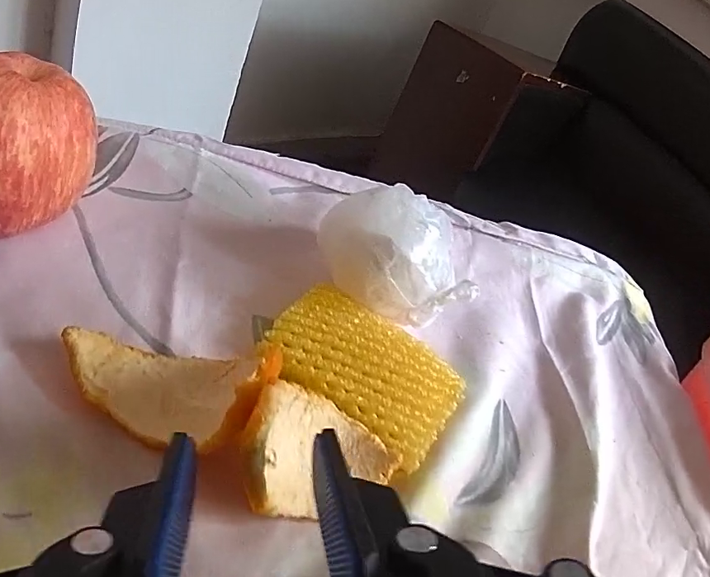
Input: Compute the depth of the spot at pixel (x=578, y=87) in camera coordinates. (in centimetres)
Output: Approx. 95.5 centimetres
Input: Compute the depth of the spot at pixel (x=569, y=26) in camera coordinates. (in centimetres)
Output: Approx. 125.7 centimetres
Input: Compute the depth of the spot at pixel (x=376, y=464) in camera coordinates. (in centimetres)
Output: Approx. 17.0 centimetres
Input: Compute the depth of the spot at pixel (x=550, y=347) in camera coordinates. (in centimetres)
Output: Approx. 28.1 centimetres
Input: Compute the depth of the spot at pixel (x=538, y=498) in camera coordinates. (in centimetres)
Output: Approx. 20.1 centimetres
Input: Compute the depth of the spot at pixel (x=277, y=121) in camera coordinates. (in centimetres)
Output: Approx. 119.9 centimetres
